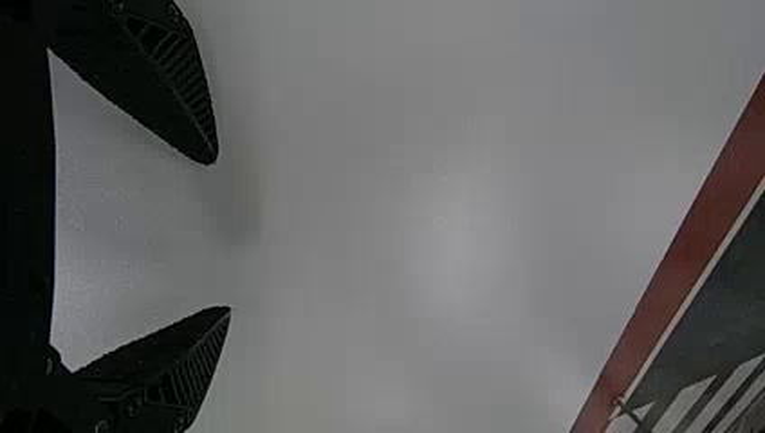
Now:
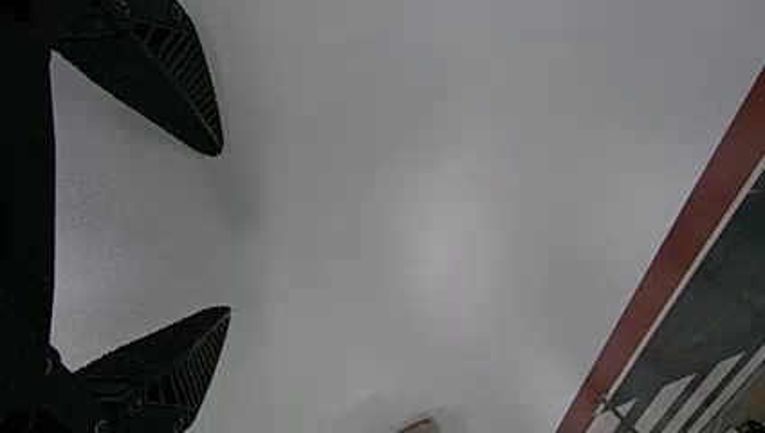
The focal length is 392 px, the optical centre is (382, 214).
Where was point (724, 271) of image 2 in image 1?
[742, 269]
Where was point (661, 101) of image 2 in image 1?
[668, 81]
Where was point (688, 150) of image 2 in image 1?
[699, 135]
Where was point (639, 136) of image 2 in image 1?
[645, 119]
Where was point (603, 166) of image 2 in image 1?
[607, 153]
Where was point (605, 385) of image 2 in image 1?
[620, 387]
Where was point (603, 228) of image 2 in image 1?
[610, 219]
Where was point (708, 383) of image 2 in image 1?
[729, 385]
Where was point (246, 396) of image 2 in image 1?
[230, 402]
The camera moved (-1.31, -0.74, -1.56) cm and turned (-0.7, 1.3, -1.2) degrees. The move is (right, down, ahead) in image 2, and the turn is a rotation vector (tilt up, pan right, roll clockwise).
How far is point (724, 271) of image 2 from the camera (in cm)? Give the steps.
Same point in image 1: (742, 269)
Lens distortion: small
Without the rotation = (742, 269) rotated by (0.7, -1.3, 1.2) degrees = (724, 270)
Shift in y = 270 - 271 = -1 px, too small to triangulate
Depth by eye: about 275.0 cm
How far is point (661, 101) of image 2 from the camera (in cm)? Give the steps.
Same point in image 1: (668, 81)
Lens distortion: small
Without the rotation = (668, 81) rotated by (0.7, -1.3, 1.2) degrees = (658, 84)
Shift in y = 84 - 101 = -17 px
Pixels from centre = 84 - 214 = -130 px
Depth = (focal length * move down - pixels from centre * move ahead) / shift = (392 * (-0.74) - (-130) * (-1.56)) / (-17) = (-290.08 - 202.8) / (-17) = -492.88 / (-17) = 29.0 cm
